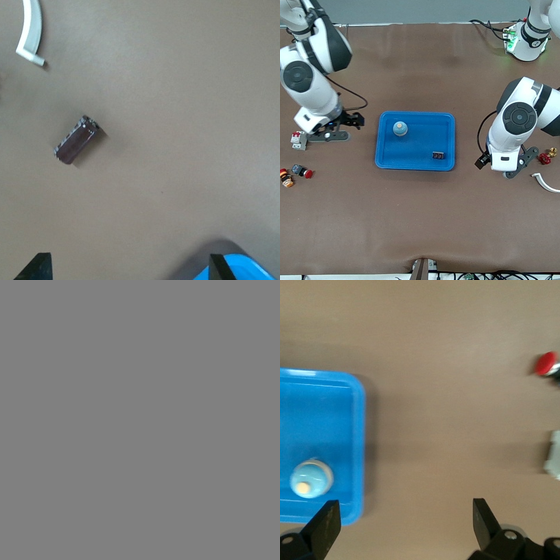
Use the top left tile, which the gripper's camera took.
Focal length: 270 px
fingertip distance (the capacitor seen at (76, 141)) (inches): 8
